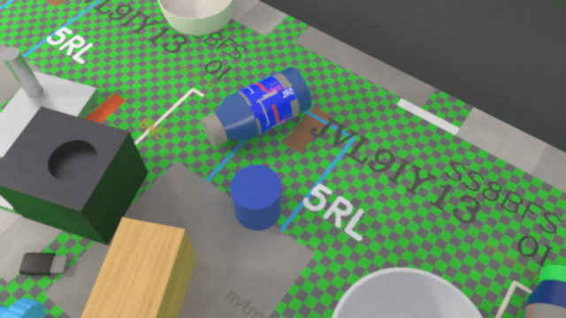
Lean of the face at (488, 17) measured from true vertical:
0°
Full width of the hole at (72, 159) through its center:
4 cm
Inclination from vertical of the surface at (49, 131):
90°
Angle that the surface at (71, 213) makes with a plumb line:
0°
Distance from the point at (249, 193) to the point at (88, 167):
14 cm
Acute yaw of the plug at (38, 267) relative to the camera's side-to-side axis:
1°
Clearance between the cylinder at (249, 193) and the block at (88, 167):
9 cm
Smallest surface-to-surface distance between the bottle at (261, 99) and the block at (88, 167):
7 cm
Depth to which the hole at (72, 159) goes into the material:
1 cm
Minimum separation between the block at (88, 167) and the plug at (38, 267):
2 cm
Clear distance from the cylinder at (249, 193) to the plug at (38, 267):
15 cm
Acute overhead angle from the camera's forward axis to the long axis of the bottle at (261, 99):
58°
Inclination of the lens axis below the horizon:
58°
